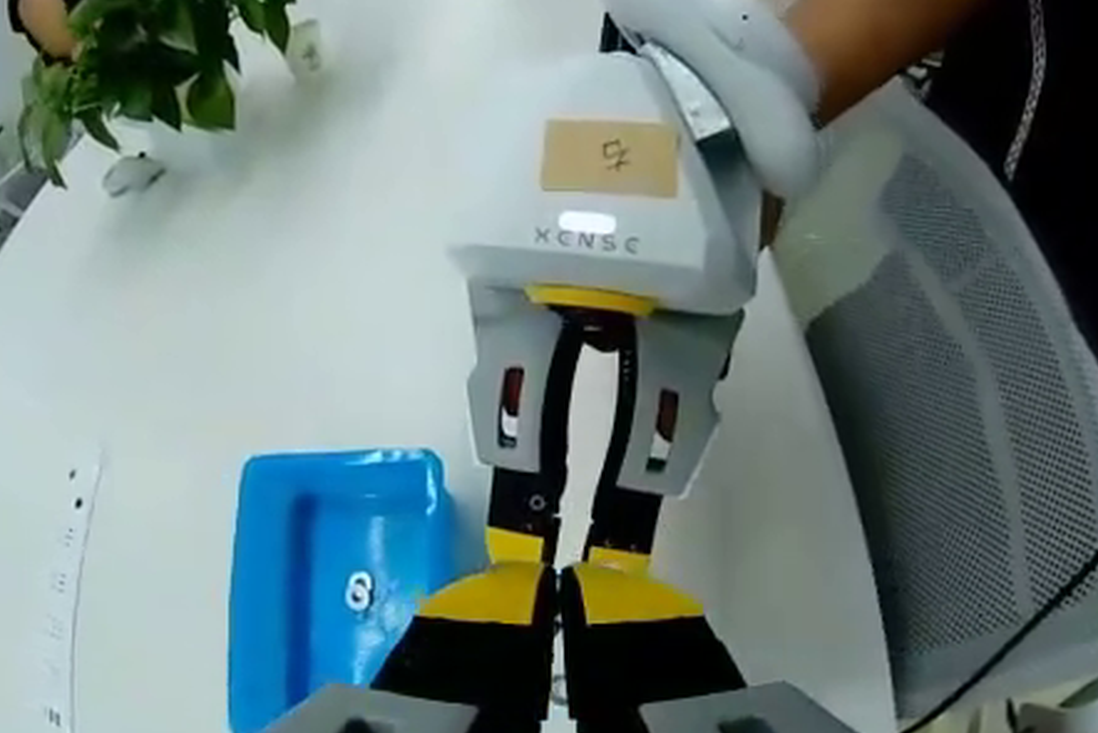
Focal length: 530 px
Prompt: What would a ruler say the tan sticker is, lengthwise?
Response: around 25 mm

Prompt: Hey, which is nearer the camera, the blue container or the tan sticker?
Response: The tan sticker is nearer.

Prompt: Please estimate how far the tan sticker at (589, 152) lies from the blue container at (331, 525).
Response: Just about 285 mm.

